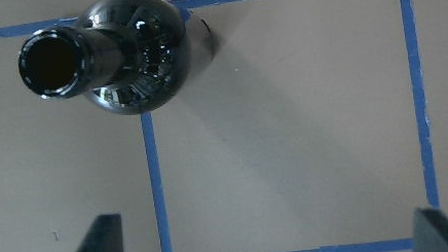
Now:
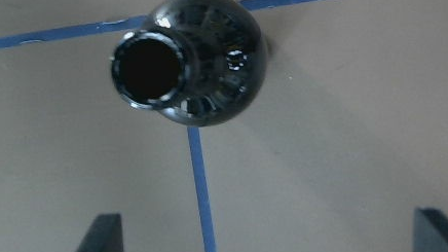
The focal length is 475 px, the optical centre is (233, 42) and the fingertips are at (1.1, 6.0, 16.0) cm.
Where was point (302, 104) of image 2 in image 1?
[247, 94]
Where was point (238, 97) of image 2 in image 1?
[164, 86]
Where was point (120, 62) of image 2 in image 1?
[26, 57]
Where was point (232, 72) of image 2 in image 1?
[157, 64]
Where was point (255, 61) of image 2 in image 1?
[178, 54]
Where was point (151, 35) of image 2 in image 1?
[52, 35]
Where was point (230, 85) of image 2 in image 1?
[155, 76]
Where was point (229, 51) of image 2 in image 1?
[151, 47]
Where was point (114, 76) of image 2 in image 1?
[21, 70]
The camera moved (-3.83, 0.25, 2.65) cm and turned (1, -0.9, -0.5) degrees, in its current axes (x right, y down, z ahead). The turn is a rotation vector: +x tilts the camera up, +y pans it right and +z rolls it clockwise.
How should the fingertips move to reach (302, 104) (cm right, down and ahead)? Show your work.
In image 1: (247, 94)
Lens distortion: small
Corrected for the turn = (247, 94) rotated by (-1, 0.9, 0.5) degrees = (254, 103)
Parallax in x = 254 - 302 = -48 px
Pixels from centre = 254 - 233 = 21 px
Depth = (focal length * move right - pixels from centre * move ahead) / parallax = (475 * (-3.83) - 21 * 2.65) / (-48) = (-1819.25 - 55.65) / (-48) = -1874.9 / (-48) = 39.1 cm
Right of the camera = (x - centre x) * depth / focal length = (302 - 233) * 39.1 / 475 = 5.7 cm
Down from the camera = (y - centre y) * depth / focal length = (104 - 42) * 39.1 / 475 = 5.1 cm
Offset = (right, down, depth) - fingertips = (5.7, 5.1, 39.1) - (1.1, 6.0, 16.0) = (4.6, -0.9, 23.1) cm
If I closed now, would that point be between the fingertips? no
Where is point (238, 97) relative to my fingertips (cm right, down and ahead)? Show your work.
In image 1: (164, 86)
Lens distortion: small
Corrected for the turn = (164, 86) rotated by (-1, 0.9, 0.5) degrees = (171, 94)
Parallax in x = 171 - 238 = -67 px
Pixels from centre = 171 - 233 = -62 px
Depth = (focal length * move right - pixels from centre * move ahead) / parallax = (475 * (-3.83) - (-62) * 2.65) / (-67) = (-1819.25 - (-164.3)) / (-67) = -1654.95 / (-67) = 24.7 cm
Right of the camera = (x - centre x) * depth / focal length = (238 - 233) * 24.7 / 475 = 0.3 cm
Down from the camera = (y - centre y) * depth / focal length = (97 - 42) * 24.7 / 475 = 2.9 cm
Offset = (right, down, depth) - fingertips = (0.3, 2.9, 24.7) - (1.1, 6.0, 16.0) = (-0.8, -3.1, 8.7) cm
If I closed now, would that point be between the fingertips? no
